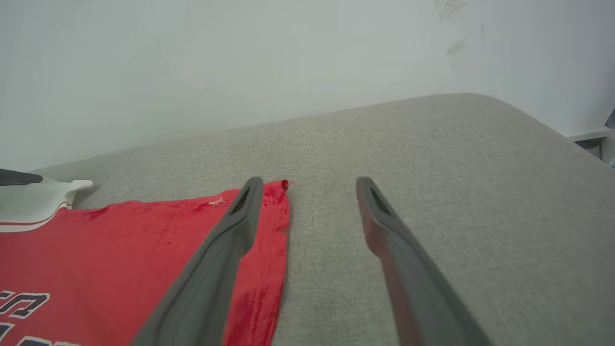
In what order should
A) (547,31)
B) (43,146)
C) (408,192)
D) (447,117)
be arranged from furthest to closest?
(43,146)
(547,31)
(447,117)
(408,192)

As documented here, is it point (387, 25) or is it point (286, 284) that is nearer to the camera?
point (286, 284)

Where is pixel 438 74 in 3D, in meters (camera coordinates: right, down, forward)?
(0.302, -0.219, 0.539)

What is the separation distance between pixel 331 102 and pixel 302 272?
46.9 centimetres

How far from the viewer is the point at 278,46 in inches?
19.89

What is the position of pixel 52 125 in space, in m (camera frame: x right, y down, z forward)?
(-0.691, -0.117, 0.607)

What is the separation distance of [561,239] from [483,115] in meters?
0.206

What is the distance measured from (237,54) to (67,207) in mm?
406

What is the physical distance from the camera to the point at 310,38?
497 mm

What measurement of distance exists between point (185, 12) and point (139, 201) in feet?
1.343

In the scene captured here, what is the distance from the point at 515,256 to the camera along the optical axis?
167 millimetres

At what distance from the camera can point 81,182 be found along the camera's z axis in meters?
0.323

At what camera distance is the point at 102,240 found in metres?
0.235

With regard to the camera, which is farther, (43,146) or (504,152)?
(43,146)

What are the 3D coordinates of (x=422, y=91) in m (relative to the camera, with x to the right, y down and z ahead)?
(0.274, -0.187, 0.562)

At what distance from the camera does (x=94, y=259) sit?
22.0 cm

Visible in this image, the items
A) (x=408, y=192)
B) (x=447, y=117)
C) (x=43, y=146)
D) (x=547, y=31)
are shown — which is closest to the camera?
(x=408, y=192)

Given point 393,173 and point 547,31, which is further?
point 547,31

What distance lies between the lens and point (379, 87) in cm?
55.7

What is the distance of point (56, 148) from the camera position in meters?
0.650

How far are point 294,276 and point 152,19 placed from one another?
0.574 meters

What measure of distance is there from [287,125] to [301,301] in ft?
0.930

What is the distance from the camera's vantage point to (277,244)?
197 millimetres
